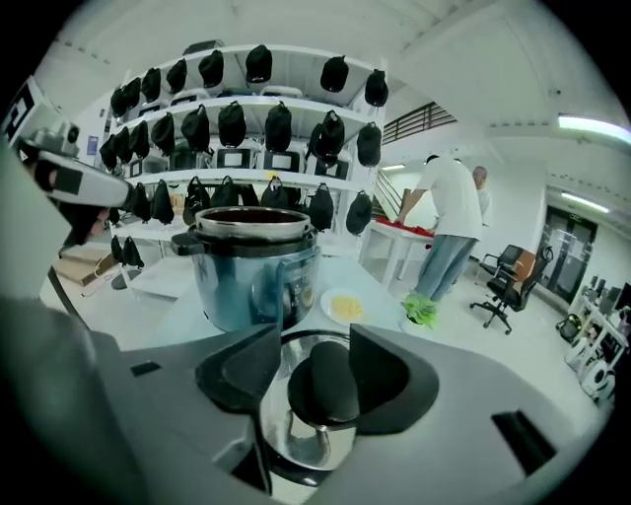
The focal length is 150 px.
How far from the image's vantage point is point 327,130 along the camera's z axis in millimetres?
617

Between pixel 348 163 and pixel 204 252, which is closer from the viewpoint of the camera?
pixel 204 252

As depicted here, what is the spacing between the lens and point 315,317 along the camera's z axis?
332 millimetres

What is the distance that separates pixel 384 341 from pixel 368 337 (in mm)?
12

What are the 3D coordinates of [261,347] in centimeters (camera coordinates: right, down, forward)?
(-3.2, 5.9, 7.9)

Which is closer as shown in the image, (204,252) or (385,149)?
(204,252)

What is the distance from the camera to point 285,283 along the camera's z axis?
0.697 feet

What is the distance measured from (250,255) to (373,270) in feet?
6.394

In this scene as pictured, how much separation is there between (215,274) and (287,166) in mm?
921

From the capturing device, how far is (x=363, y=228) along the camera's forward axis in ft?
2.862

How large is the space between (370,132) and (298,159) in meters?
0.472

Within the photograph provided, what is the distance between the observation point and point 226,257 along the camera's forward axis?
175mm

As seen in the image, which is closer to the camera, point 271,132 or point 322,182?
point 271,132

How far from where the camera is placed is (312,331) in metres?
0.258

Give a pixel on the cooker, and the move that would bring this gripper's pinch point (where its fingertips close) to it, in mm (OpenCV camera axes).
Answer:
(254, 272), offset (-72, -25, 83)

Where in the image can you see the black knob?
(326, 390)

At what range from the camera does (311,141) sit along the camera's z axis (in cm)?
67.2

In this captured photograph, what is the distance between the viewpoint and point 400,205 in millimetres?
3724

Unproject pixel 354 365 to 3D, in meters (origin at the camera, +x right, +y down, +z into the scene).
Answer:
(0.030, 0.084, 0.092)
